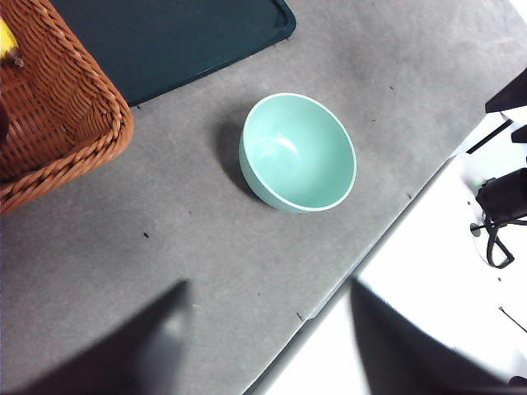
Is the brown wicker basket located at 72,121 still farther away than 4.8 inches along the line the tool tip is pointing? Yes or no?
yes

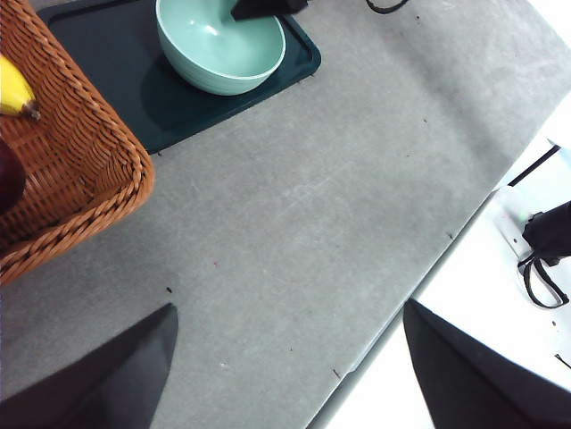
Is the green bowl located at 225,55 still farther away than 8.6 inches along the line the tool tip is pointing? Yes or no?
yes

